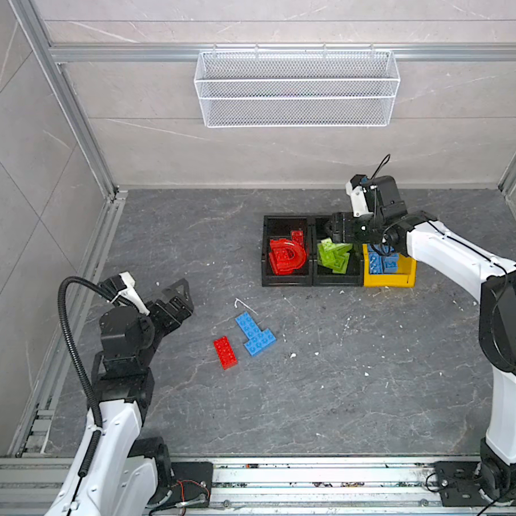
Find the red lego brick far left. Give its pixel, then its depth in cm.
(226, 354), 89.4 cm
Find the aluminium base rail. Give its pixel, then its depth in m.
(287, 491), 0.750 m
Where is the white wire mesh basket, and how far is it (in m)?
(344, 92), 0.903 m
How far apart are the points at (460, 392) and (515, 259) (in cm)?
40.7
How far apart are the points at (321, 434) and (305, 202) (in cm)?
61.1
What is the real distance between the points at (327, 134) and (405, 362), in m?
0.612
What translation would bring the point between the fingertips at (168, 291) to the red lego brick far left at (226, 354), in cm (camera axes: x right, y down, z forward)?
11.1, 14.2, 4.7
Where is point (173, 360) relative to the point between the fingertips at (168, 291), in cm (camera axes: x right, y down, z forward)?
-0.6, 15.8, 5.8
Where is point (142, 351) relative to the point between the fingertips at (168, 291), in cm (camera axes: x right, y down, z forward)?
0.6, 7.1, -16.4
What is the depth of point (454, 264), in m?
0.617
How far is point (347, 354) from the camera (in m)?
0.915
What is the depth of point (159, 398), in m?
0.854
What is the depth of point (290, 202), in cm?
119.4
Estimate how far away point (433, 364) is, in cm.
90.2
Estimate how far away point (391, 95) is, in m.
0.900
